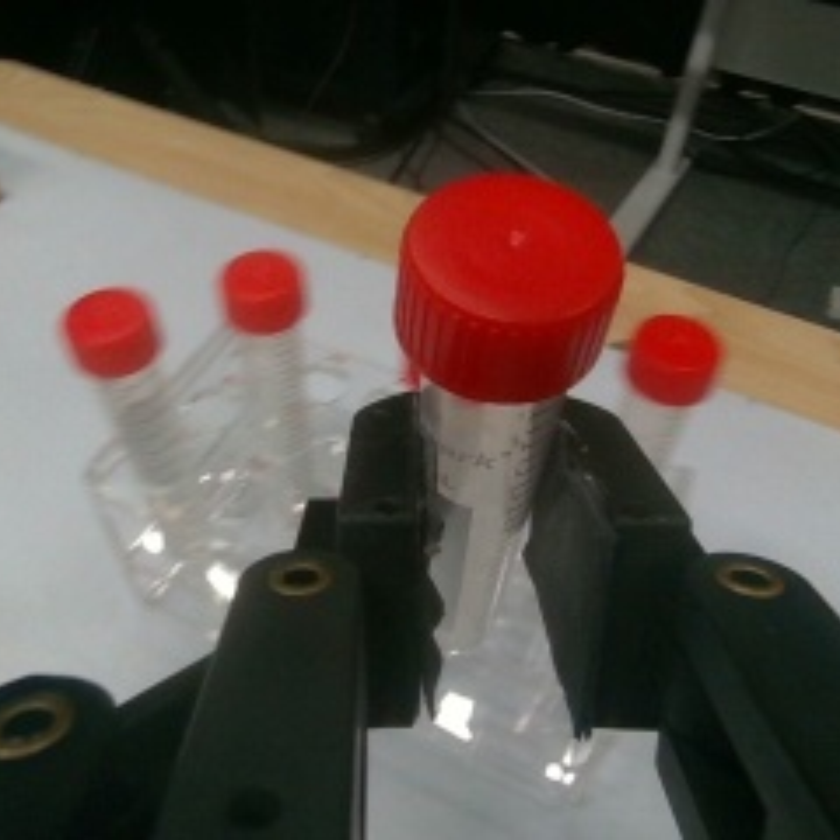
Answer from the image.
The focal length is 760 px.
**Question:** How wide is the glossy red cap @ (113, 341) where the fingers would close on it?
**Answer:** 1.9 cm

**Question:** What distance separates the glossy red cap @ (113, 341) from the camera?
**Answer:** 16.8 cm

